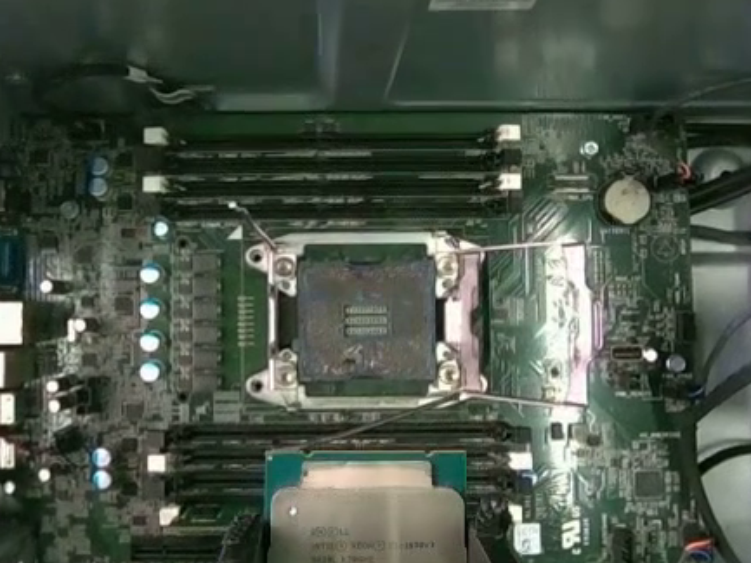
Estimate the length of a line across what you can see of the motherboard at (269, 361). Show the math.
Real size ≈ 28.5 cm
Edges: (35, 358), (691, 368)
Size in the image = √((691 - 35)² + (368 - 358)²) = 656 px
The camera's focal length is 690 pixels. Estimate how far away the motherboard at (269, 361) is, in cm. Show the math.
Distance from the camera = focal length × real size / size in the image = 690 × 28.5 / 656 = 30.0 cm
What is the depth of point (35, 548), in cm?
29.3
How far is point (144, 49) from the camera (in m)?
0.24
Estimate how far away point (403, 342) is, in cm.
29.5
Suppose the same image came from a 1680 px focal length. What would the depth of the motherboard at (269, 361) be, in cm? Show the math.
Distance from the camera = focal length × real size / size in the image = 1680 × 28.5 / 656 = 73.0 cm
